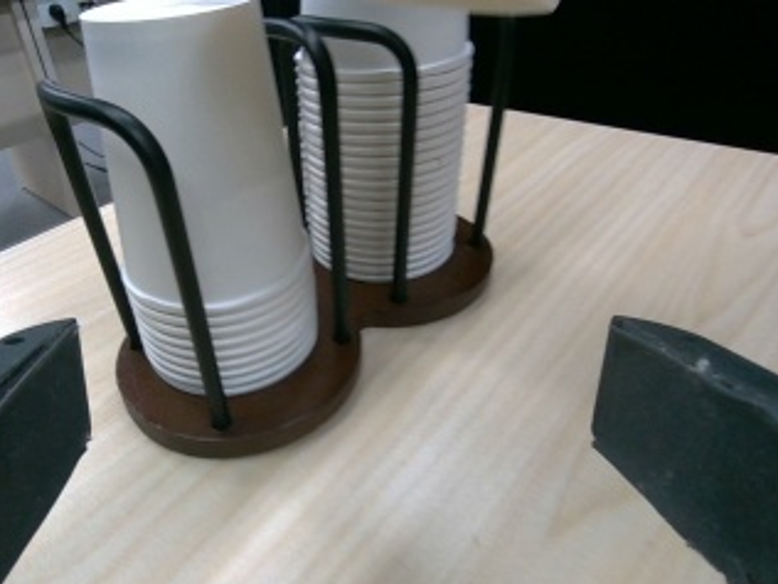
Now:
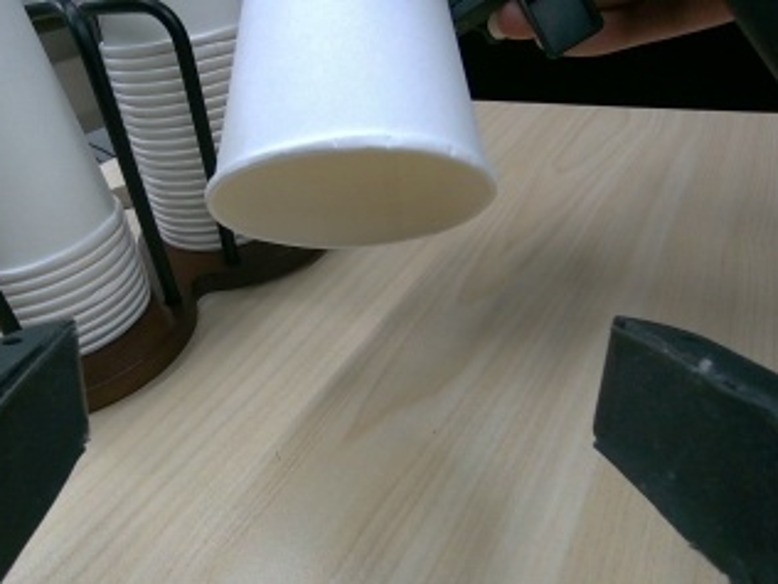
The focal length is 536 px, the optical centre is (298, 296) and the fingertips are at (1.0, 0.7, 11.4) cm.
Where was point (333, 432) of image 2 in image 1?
[534, 522]
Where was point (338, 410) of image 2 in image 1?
[535, 495]
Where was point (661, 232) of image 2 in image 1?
out of view
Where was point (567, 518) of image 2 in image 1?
out of view
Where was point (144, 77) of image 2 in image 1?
[365, 104]
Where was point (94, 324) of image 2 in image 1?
[272, 361]
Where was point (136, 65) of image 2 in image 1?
[359, 91]
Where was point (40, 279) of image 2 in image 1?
[238, 316]
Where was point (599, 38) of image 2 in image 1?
out of view
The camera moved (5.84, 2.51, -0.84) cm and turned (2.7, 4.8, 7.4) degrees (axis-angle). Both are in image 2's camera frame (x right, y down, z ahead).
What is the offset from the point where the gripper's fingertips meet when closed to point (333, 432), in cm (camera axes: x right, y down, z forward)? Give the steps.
Same point in image 1: (534, 522)
Lens distortion: small
With the camera's turn undone = (534, 522) rotated by (-2.7, -4.8, -7.4) degrees = (514, 515)
Shift in x = 514 - 333 = 181 px
Pixels from centre = 514 - 298 = 216 px
Depth = (focal length × move right - pixels from centre × move ahead) / shift = (536 × 5.84 - 216 × (-0.84)) / 181 = (3130.24 - (-181.44)) / 181 = 3311.68 / 181 = 18.3 cm
Right of the camera = (x - centre x) × depth / focal length = (333 - 298) × 18.3 / 536 = 1.2 cm
Down from the camera = (y - centre y) × depth / focal length = (432 - 296) × 18.3 / 536 = 4.6 cm
From the fingertips = (right, down, depth) - fingertips = (1.2, 4.6, 18.3) - (1.0, 0.7, 11.4) = (0.2, 3.9, 6.9) cm
If I closed now, would that point be between the fingertips? no
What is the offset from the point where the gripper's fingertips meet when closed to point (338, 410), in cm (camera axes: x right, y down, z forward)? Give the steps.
Same point in image 1: (535, 495)
Lens distortion: small
With the camera's turn undone = (535, 495) rotated by (-2.7, -4.8, -7.4) degrees = (511, 488)
Shift in x = 511 - 338 = 173 px
Pixels from centre = 511 - 298 = 213 px
Depth = (focal length × move right - pixels from centre × move ahead) / shift = (536 × 5.84 - 213 × (-0.84)) / 173 = (3130.24 - (-178.92)) / 173 = 3309.16 / 173 = 19.1 cm
Right of the camera = (x - centre x) × depth / focal length = (338 - 298) × 19.1 / 536 = 1.4 cm
Down from the camera = (y - centre y) × depth / focal length = (410 - 296) × 19.1 / 536 = 4.1 cm
From the fingertips = (right, down, depth) - fingertips = (1.4, 4.1, 19.1) - (1.0, 0.7, 11.4) = (0.4, 3.4, 7.7) cm
If I closed now, would that point be between the fingertips? no
